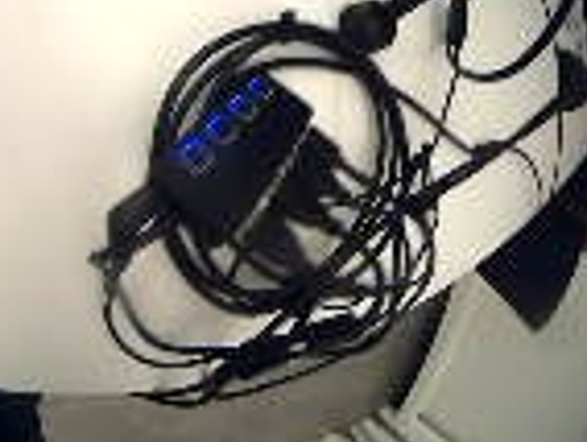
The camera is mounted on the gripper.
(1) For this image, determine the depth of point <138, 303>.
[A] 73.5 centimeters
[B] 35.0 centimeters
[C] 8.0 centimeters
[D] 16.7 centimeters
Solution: [D]
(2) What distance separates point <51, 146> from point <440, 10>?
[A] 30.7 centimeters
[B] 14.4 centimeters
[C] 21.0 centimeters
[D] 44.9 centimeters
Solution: [A]
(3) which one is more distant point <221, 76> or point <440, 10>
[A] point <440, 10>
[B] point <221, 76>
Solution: [A]
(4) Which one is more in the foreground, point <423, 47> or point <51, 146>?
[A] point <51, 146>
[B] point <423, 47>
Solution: [A]
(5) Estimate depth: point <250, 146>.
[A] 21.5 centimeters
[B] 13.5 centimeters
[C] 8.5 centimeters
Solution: [B]
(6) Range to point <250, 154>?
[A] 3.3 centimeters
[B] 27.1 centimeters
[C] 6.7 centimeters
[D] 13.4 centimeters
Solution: [D]
